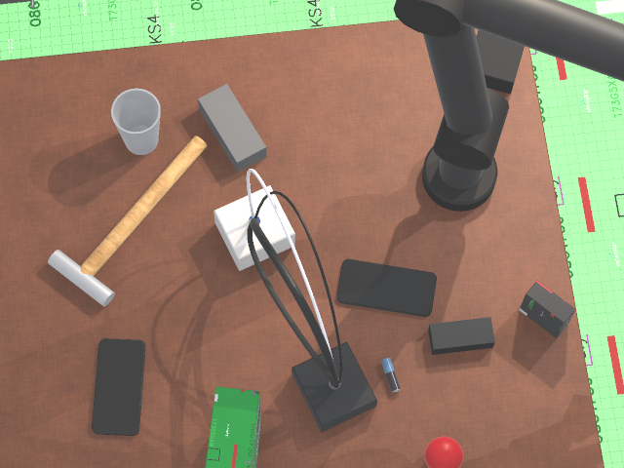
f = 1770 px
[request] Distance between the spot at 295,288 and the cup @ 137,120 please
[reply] about 46 centimeters
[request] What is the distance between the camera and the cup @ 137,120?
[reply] about 275 centimeters
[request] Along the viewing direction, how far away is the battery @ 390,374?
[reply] about 263 centimeters
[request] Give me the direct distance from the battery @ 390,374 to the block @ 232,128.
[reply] about 45 centimeters
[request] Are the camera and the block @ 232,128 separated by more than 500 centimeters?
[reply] no
